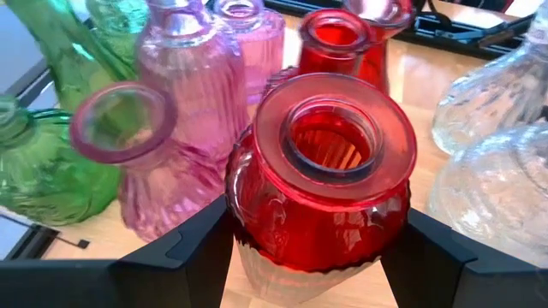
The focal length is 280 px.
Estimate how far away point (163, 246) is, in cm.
6.3
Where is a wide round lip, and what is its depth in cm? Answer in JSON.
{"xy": [107, 156], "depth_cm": 9.6}
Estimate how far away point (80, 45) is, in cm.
16.1
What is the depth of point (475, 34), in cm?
51.2
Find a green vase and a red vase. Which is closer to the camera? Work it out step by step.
Green vase: at (57, 187), depth ~ 15.8 cm
Red vase: at (324, 154), depth ~ 9.1 cm
Compare the depths: 9.1 < 15.8
Answer: red vase
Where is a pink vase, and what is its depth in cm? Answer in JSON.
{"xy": [172, 180], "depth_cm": 13.4}
